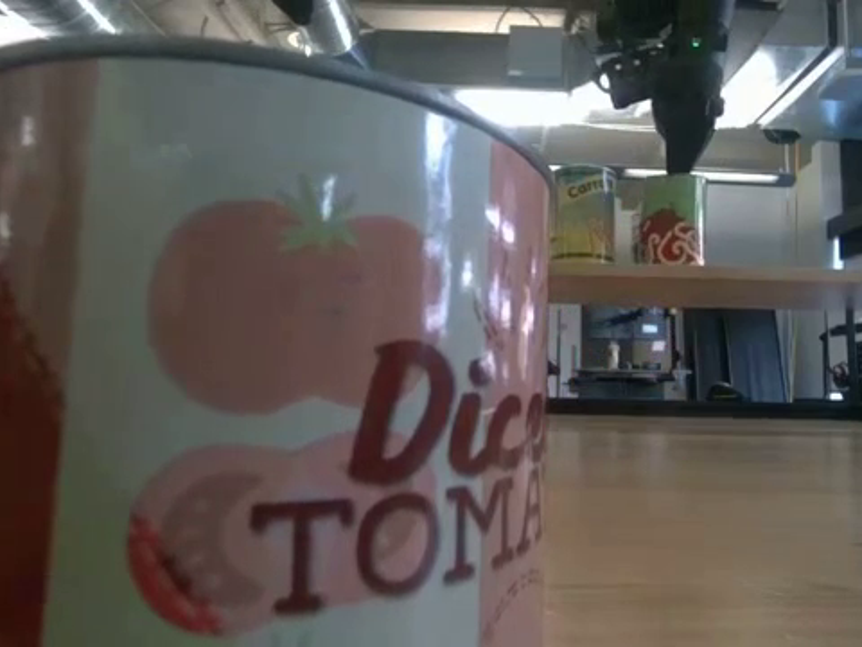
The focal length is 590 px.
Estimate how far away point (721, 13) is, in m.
0.547
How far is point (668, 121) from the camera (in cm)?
56.3
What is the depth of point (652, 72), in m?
0.502
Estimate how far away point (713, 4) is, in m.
0.545
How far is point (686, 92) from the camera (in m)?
0.527
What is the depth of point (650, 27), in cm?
59.0
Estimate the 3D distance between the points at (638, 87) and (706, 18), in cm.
8.2
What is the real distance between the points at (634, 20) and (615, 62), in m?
0.067
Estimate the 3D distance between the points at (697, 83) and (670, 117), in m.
0.070
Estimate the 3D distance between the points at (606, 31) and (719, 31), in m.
0.121
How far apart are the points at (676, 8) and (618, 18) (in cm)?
5.9
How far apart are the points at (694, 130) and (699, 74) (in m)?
0.076
